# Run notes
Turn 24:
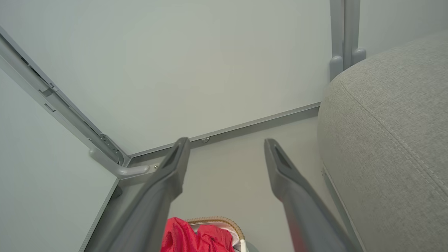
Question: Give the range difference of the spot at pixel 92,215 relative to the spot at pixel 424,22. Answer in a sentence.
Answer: With the spot at pixel 424,22 set to zero depth, the spot at pixel 92,215 sits at 0.123 m.

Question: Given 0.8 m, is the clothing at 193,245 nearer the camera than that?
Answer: Yes

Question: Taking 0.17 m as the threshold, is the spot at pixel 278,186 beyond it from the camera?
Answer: No

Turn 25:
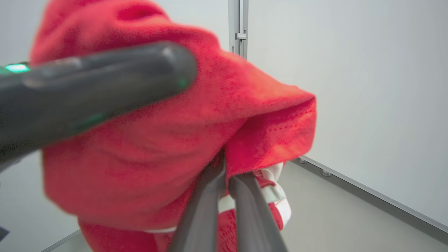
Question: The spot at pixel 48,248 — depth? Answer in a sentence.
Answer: The distance between the lens and the spot at pixel 48,248 is 0.459 m.

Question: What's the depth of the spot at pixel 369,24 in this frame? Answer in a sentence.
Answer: Looking through the camera, the spot at pixel 369,24 is about 0.432 m away.

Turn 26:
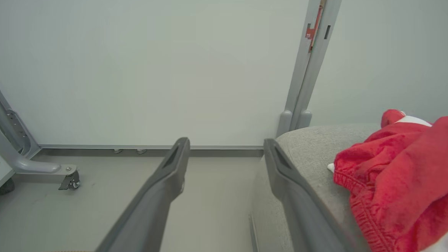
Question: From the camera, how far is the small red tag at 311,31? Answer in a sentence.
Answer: Relative to the camera, the small red tag at 311,31 sits at a depth of 0.510 m.

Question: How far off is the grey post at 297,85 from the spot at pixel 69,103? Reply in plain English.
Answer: Straight-line distance, the spot at pixel 69,103 to the grey post at 297,85: 0.746 m.

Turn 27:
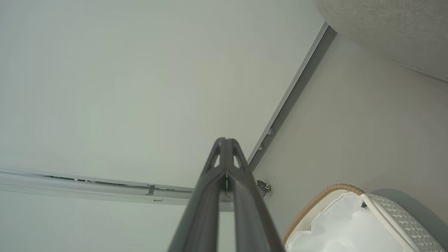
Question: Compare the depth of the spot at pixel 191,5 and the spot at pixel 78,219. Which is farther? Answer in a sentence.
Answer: Of the spot at pixel 191,5 and the spot at pixel 78,219, the more distant from the viewpoint is the spot at pixel 78,219.

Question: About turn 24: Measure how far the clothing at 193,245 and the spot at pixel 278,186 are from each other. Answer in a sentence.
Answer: In the real scene, the clothing at 193,245 and the spot at pixel 278,186 are separated by 0.363 m, point to point.

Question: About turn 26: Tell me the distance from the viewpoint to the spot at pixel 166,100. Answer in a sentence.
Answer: By my estimate, the spot at pixel 166,100 is 0.606 m from the camera.

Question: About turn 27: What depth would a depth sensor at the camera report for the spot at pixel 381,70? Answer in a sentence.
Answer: The estimated depth of the spot at pixel 381,70 from the camera is 0.475 m.

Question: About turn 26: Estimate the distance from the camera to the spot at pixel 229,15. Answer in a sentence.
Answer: From the lens, the spot at pixel 229,15 is about 0.477 m away.

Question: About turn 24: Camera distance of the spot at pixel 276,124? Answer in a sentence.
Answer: By my estimate, the spot at pixel 276,124 is 0.803 m from the camera.

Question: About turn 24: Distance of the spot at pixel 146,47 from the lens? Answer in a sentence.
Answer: The spot at pixel 146,47 is at a depth of 0.580 m.

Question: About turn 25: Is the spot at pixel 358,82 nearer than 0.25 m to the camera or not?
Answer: No

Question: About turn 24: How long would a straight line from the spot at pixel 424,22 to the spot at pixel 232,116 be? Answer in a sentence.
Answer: The straight-line distance between the spot at pixel 424,22 and the spot at pixel 232,116 is 0.647 m.

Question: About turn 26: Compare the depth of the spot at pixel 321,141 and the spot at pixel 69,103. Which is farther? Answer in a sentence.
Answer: Between the spot at pixel 69,103 and the spot at pixel 321,141, the one that lies farther from the camera is the spot at pixel 69,103.

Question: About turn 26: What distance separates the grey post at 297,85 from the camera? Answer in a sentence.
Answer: In camera coordinates, the grey post at 297,85 has a depth of 0.596 m.

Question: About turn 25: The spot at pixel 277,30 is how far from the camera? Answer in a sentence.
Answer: In camera coordinates, the spot at pixel 277,30 has a depth of 0.594 m.

